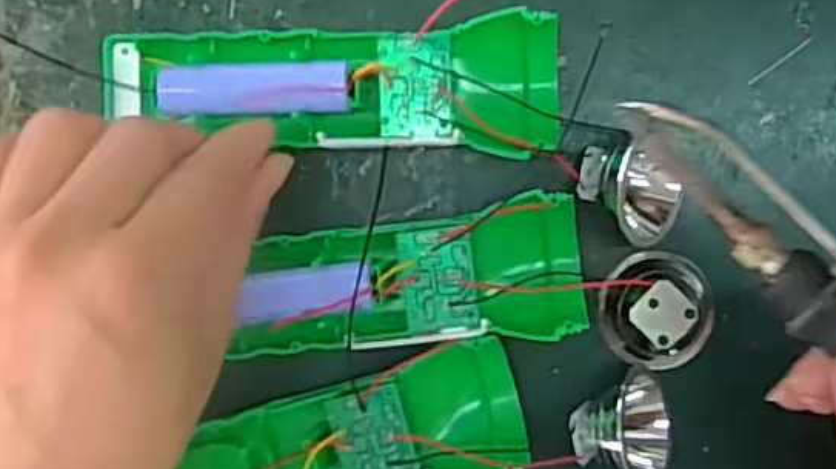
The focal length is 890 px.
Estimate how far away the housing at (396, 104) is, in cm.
31.8
